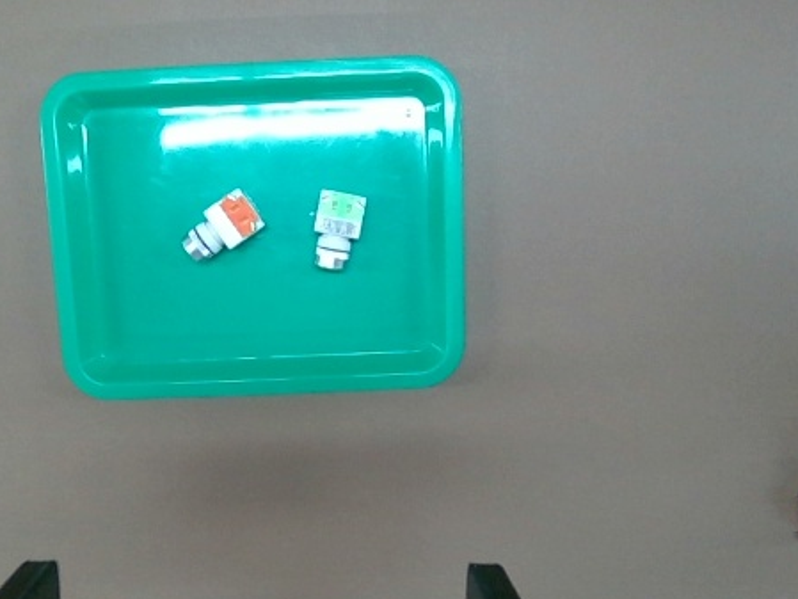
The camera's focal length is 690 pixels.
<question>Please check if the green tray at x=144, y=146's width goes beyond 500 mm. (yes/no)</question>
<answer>no</answer>
